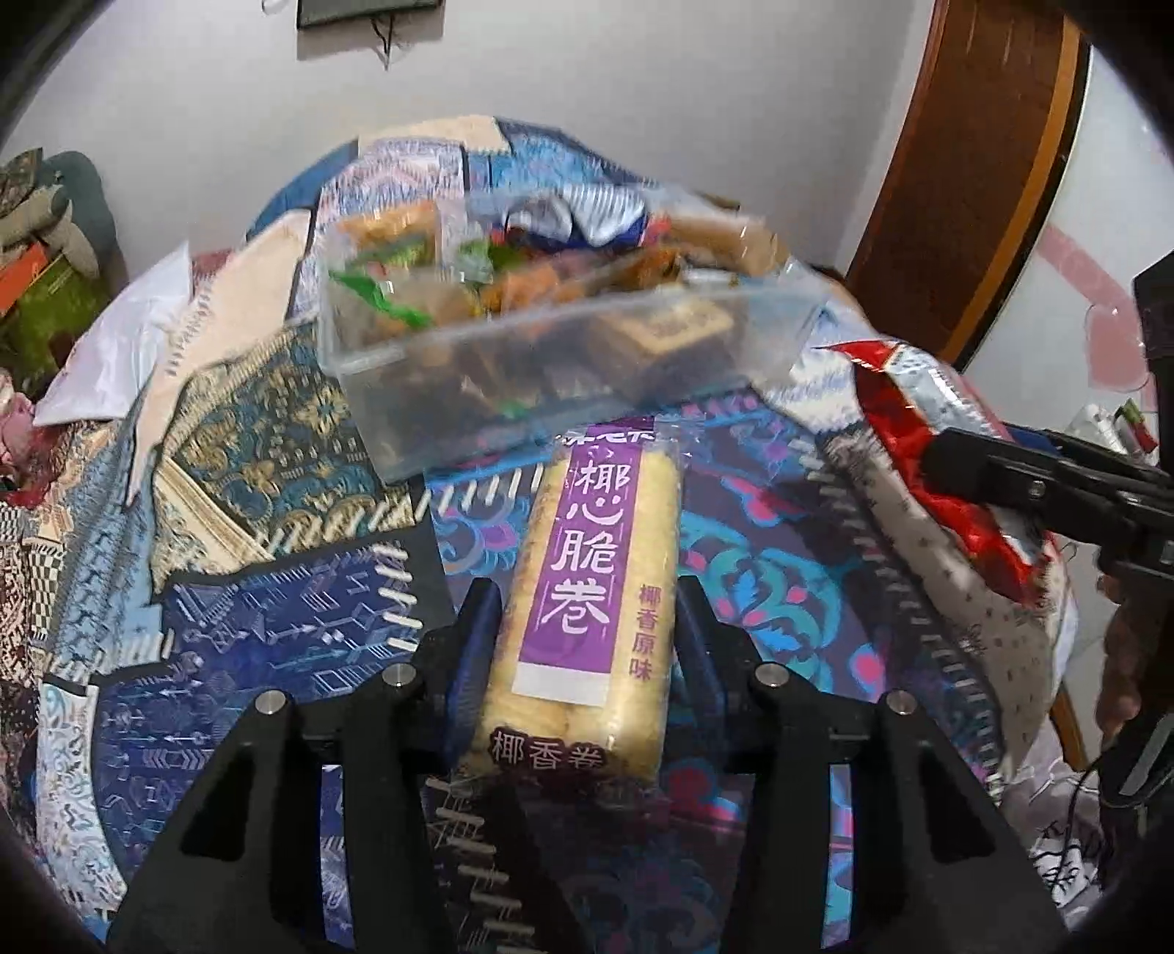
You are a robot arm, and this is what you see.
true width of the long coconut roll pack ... 0.042 m
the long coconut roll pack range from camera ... 0.091 m
